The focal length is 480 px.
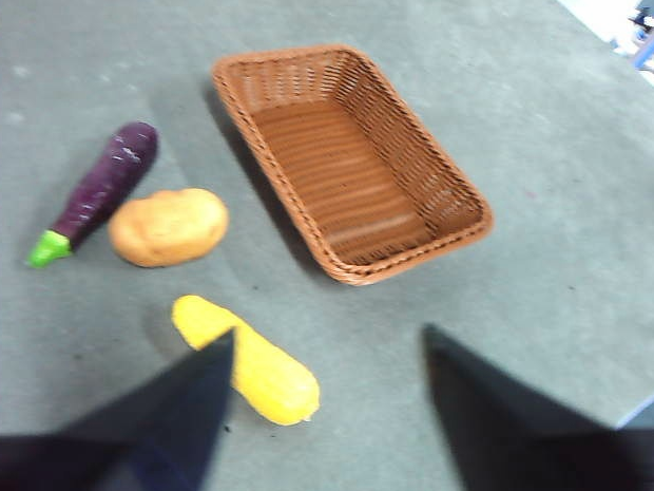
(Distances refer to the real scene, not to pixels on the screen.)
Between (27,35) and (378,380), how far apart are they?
533mm

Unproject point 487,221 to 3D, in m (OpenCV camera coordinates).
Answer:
(0.155, -0.023, 0.462)

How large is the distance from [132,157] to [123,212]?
0.074 meters

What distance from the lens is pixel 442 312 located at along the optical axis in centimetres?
47.2

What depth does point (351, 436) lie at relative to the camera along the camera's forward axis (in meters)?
0.379

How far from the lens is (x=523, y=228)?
0.569m

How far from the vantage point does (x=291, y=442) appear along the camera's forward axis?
0.364 meters

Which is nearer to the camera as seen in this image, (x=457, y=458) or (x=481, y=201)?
(x=457, y=458)

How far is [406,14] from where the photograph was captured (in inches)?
31.05

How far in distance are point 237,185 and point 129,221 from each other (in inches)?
5.49

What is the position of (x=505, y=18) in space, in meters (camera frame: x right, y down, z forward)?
(0.325, -0.413, 0.871)

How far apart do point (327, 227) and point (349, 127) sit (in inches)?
6.30

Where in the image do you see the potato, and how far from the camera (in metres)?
(167,227), 0.382 metres

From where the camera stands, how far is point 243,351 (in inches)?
13.93

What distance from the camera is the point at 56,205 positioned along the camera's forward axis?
430 mm

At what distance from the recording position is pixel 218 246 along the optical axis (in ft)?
1.470

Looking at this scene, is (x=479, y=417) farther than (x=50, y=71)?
No

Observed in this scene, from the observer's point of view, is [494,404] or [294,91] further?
[294,91]
